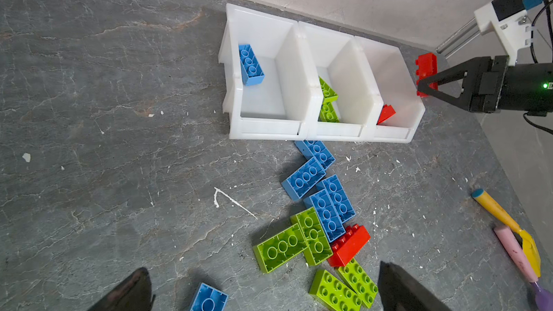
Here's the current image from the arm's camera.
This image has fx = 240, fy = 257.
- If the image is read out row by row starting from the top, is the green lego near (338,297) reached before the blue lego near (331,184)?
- no
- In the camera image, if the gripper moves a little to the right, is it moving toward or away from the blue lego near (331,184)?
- toward
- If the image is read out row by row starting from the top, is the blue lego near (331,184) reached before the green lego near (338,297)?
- yes
